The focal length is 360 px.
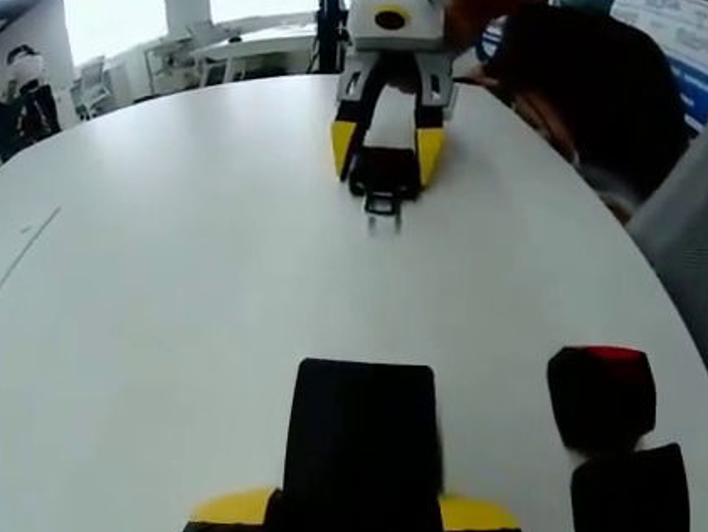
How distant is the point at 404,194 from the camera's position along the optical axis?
0.826 feet

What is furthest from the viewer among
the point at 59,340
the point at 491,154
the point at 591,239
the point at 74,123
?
the point at 74,123

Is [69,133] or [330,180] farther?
[69,133]

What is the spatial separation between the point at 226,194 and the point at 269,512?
24.2 centimetres

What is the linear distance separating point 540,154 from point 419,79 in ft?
0.57

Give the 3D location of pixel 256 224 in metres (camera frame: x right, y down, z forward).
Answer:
(-0.066, -0.029, 0.237)

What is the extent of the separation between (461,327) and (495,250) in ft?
0.24

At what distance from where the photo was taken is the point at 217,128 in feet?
1.30

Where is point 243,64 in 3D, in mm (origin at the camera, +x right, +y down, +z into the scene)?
(-619, -1184, 1753)

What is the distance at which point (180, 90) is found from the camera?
11.274 ft

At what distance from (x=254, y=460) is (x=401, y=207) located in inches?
7.45

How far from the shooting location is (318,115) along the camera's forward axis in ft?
1.33

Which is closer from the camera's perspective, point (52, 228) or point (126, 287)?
point (126, 287)

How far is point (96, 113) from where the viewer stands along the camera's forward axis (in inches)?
116.50

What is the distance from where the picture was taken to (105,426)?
127 millimetres

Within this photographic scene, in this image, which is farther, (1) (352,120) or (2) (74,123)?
(2) (74,123)

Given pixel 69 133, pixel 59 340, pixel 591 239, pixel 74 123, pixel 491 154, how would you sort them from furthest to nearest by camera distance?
1. pixel 74 123
2. pixel 69 133
3. pixel 491 154
4. pixel 591 239
5. pixel 59 340

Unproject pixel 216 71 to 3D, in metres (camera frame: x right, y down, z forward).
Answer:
(-0.830, -1.240, 1.861)

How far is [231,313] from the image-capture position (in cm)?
17.9

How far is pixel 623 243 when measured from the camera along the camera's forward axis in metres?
0.24

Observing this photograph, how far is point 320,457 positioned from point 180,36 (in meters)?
4.49

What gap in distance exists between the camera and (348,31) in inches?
10.06

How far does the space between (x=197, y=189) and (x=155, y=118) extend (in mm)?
329
